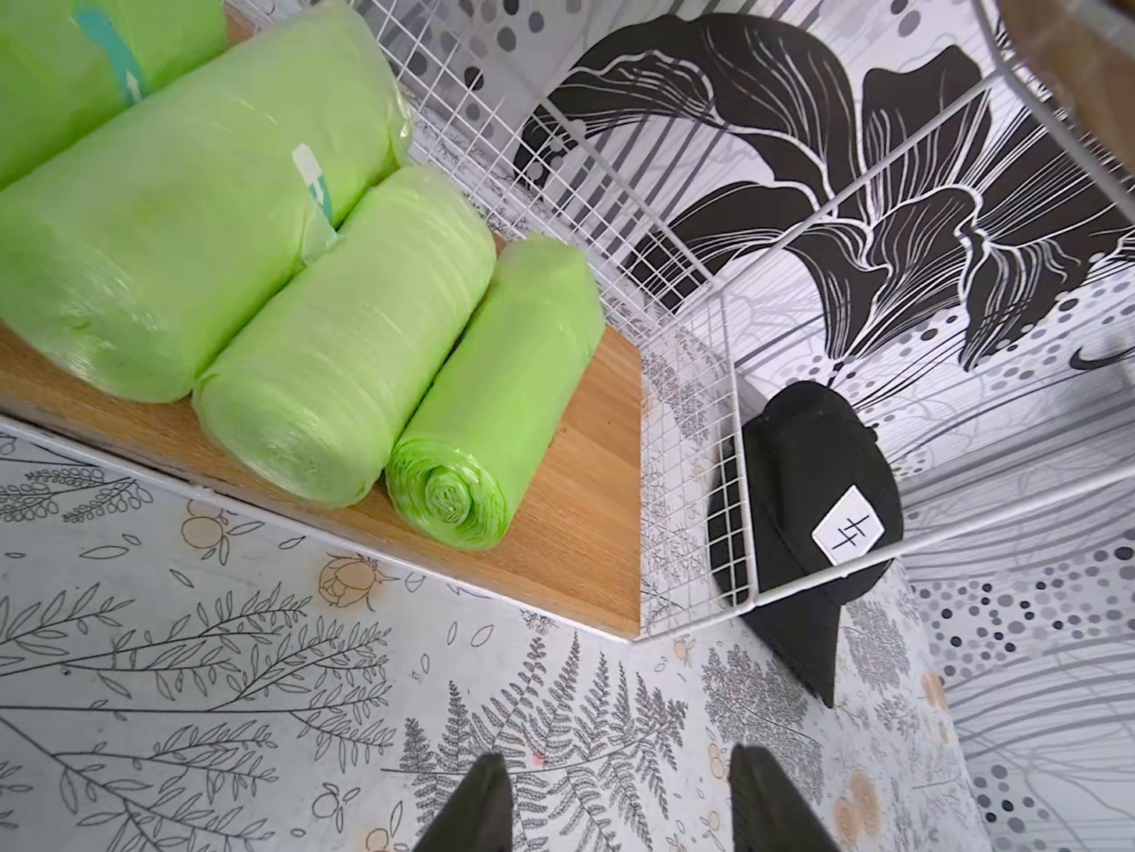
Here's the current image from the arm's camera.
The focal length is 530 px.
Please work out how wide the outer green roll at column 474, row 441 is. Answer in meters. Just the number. 0.049
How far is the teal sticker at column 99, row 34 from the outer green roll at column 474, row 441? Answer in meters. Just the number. 0.138
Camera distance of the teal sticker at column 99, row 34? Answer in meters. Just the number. 0.139
